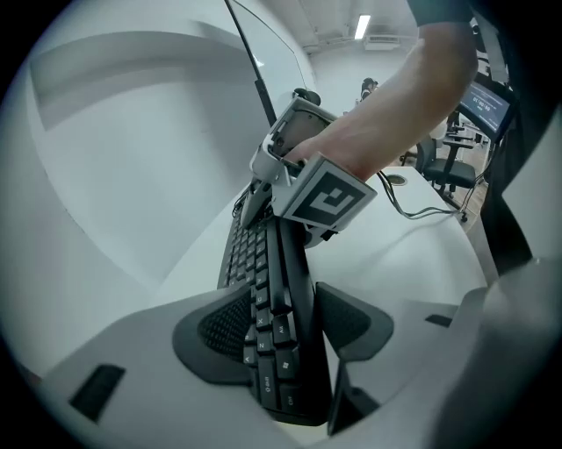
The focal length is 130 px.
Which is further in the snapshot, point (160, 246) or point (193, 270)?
point (160, 246)

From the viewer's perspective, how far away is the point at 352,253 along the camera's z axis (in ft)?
0.63

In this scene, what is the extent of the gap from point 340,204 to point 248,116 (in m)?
1.01

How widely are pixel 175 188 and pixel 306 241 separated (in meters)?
0.56

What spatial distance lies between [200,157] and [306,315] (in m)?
0.70

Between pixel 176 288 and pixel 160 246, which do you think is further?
pixel 160 246

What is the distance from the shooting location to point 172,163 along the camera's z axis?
1.340 feet

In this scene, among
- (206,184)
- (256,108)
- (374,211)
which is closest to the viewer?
(374,211)

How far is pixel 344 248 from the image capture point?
7.98 inches

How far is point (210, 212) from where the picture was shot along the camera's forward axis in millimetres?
593

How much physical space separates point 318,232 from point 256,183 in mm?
101

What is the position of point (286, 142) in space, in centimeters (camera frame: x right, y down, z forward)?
(0.4, -9.6, 14.3)

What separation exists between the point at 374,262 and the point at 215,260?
0.30 m

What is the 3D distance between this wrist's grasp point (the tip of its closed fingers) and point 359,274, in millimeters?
115

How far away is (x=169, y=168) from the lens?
399 mm

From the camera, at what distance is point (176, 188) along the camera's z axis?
0.44m

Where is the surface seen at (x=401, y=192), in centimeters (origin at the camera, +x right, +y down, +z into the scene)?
(27.3, -7.1, 24.1)

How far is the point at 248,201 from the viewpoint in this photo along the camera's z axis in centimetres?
17.8

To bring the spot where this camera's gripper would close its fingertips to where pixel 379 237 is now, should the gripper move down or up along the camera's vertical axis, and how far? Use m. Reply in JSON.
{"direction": "up", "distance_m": 0.030}

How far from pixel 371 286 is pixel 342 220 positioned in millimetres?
116

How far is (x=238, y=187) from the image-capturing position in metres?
0.75

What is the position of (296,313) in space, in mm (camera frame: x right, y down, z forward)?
(9, 62, 80)

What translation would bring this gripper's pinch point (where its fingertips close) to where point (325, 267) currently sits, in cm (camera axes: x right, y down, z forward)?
(5.5, 1.4, 7.9)

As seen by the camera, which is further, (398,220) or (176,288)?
(176,288)

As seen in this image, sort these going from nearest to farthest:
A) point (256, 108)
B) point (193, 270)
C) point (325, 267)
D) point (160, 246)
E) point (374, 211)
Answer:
point (325, 267) → point (374, 211) → point (193, 270) → point (160, 246) → point (256, 108)

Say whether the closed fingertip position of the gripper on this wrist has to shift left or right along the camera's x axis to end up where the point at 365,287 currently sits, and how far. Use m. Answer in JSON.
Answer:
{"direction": "right", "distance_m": 0.100}

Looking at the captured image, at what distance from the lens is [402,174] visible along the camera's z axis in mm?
276
